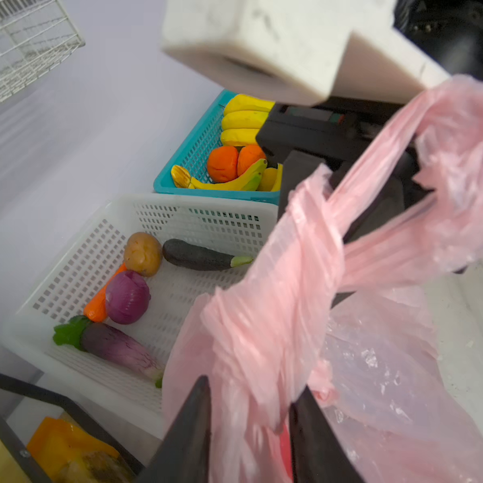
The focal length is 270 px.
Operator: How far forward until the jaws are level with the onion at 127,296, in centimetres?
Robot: 25.6 centimetres
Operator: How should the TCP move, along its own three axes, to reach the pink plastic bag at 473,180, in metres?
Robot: 0.058 metres to the right, 0.069 metres up and 0.007 metres forward
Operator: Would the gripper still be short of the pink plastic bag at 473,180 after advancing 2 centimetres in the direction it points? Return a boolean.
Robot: false
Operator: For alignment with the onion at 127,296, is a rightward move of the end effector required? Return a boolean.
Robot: false
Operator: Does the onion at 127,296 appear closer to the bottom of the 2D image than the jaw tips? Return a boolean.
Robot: false
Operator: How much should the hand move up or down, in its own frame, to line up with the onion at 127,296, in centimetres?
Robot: 15.8 centimetres down
